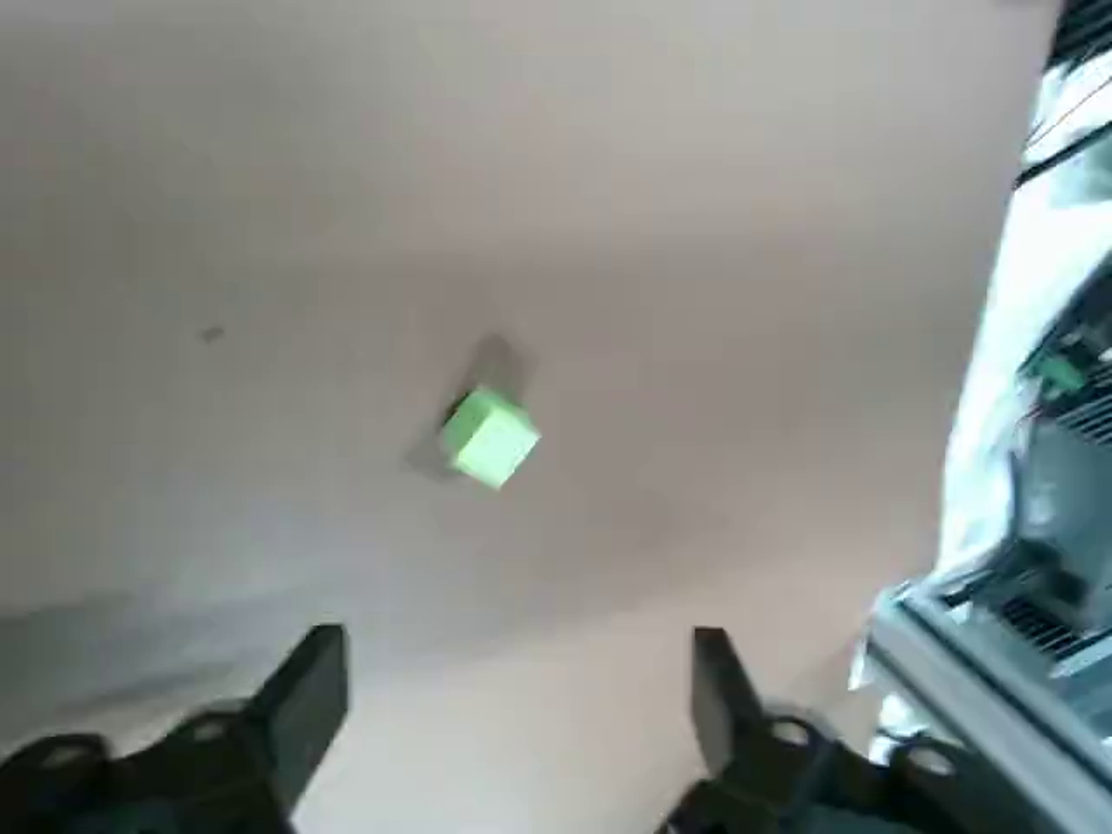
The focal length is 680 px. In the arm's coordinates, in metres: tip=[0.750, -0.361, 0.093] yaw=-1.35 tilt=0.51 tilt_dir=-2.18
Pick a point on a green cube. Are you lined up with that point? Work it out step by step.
Green cube: at (489, 436)
Spot straight below the gripper: (448, 463)
Gap right in the image ≈ 0.010 m
Gap up in the image ≈ 0.019 m
Image right, in the arm's axes = (cos(yaw), sin(yaw)) = (cos(-1.35), sin(-1.35)) = (0.219, -0.976)
Image up, in the arm's axes = (-sin(yaw), cos(yaw)) = (0.976, 0.219)
Move = gap right × image right + gap up × image up = 0.010 × (0.219, -0.976) + 0.019 × (0.976, 0.219) = (0.021, -0.006) m
Target = tip + move = (0.750, -0.361) + (0.021, -0.006) = (0.771, -0.367) m
Distance to move = √(0.021² + (-0.006)²) = 0.022 m
Lined up (within 0.02 m)? 0.022 ≥ 0.02, so no
